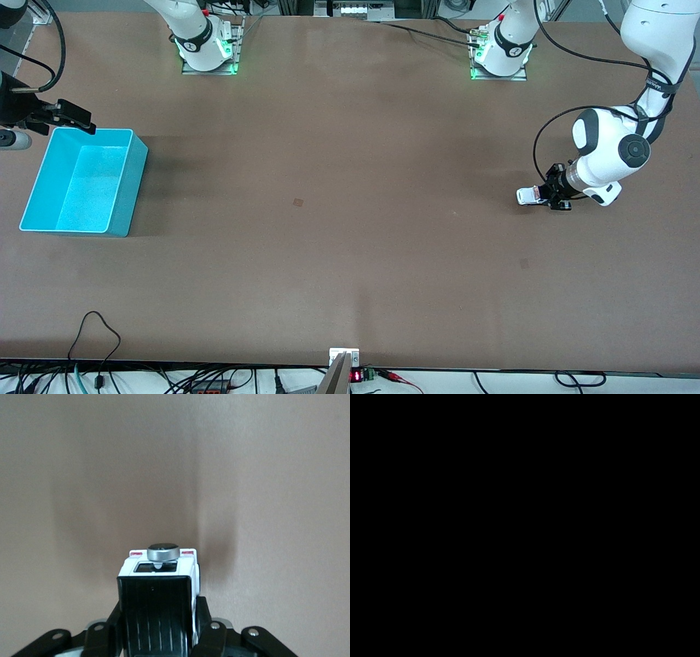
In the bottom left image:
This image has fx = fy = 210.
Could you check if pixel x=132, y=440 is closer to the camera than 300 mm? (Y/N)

Y

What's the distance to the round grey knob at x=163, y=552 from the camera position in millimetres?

130

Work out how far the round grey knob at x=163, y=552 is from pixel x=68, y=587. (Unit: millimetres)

101

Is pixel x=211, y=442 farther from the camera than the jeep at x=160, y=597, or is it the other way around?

pixel x=211, y=442

